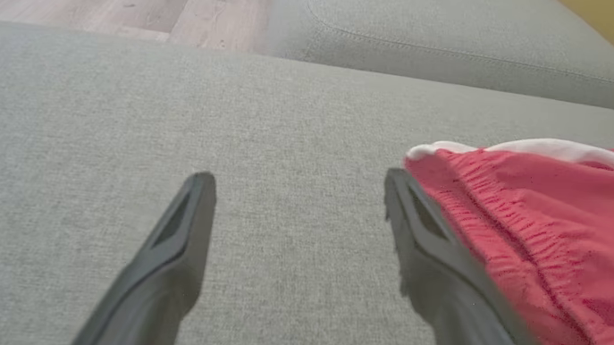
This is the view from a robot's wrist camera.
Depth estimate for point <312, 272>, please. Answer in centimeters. around 20.3 centimeters
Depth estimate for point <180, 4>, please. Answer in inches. around 52.8 inches
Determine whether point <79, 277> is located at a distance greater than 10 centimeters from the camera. yes
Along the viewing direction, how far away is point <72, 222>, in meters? around 0.200 meters
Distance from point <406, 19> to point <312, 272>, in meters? around 0.490 meters
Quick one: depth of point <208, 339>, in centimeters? around 17.2 centimeters
